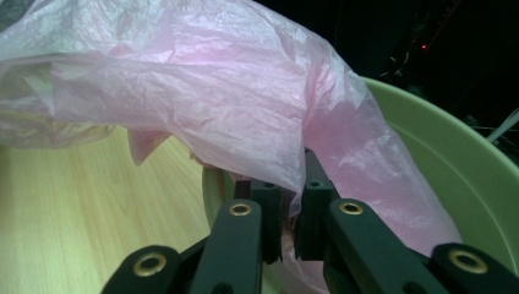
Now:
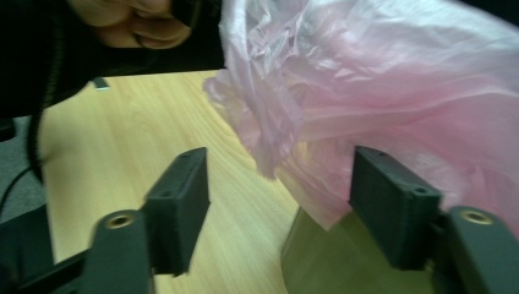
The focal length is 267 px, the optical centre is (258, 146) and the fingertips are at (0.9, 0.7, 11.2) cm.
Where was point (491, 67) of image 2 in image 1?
[241, 127]
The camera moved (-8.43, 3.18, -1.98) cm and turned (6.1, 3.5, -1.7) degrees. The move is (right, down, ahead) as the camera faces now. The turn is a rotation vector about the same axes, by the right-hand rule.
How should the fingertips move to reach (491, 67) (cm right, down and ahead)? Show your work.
Same point in image 1: (241, 127)
Lens distortion: small
Without the rotation = (241, 127) rotated by (-6.1, -3.5, 1.7) degrees = (225, 155)
Parallax in x = 225 - 491 = -266 px
Pixels from centre = 225 - 258 = -33 px
Depth = (focal length * move right - pixels from centre * move ahead) / parallax = (267 * (-8.43) - (-33) * (-1.98)) / (-266) = (-2250.81 - 65.34) / (-266) = -2316.15 / (-266) = 8.7 cm
Right of the camera = (x - centre x) * depth / focal length = (491 - 258) * 8.7 / 267 = 7.6 cm
Down from the camera = (y - centre y) * depth / focal length = (67 - 146) * 8.7 / 267 = -2.6 cm
From the fingertips = (right, down, depth) - fingertips = (7.6, -2.6, 8.7) - (0.9, 0.7, 11.2) = (6.7, -3.3, -2.5) cm
Is that point where the fingertips would close? no
